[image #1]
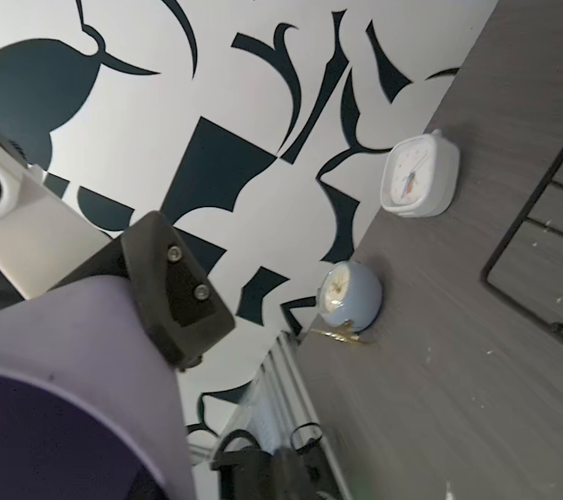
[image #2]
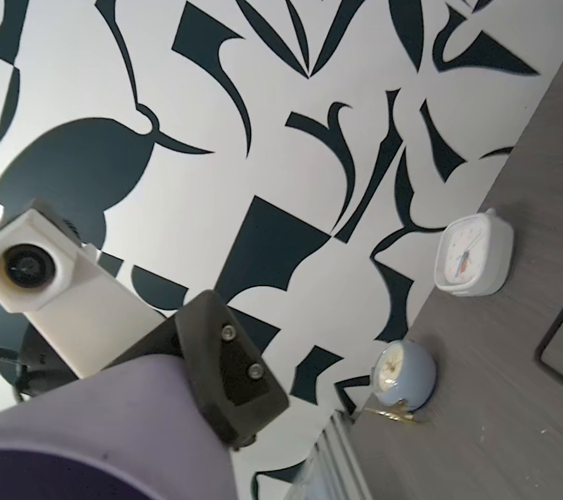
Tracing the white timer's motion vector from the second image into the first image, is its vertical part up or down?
up

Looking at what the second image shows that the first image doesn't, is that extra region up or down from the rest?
up

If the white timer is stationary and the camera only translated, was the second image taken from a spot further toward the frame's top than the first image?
yes

